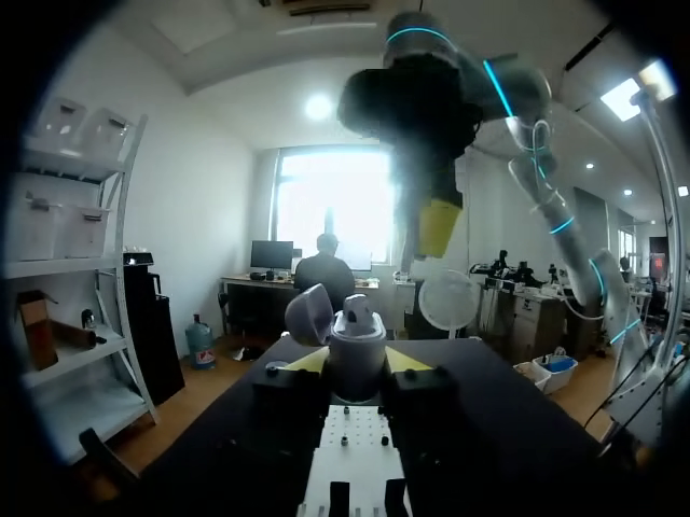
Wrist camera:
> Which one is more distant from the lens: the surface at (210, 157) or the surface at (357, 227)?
surface at (357, 227)
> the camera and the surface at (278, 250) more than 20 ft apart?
no
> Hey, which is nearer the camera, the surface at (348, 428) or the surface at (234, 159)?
surface at (348, 428)
